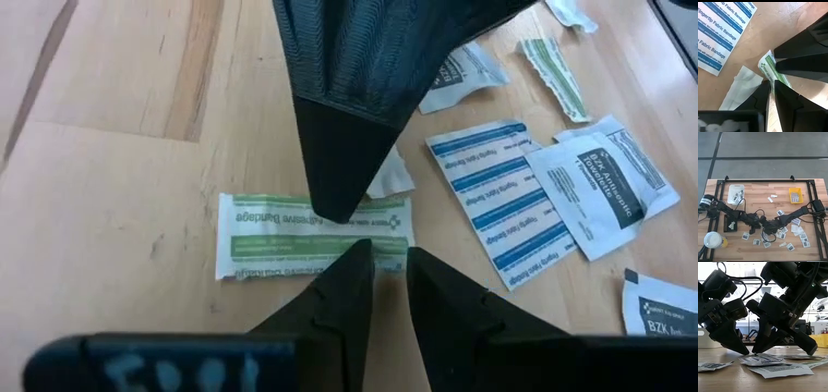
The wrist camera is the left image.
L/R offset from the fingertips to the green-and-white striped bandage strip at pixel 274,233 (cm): left 3.3
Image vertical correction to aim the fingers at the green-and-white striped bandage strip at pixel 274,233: up
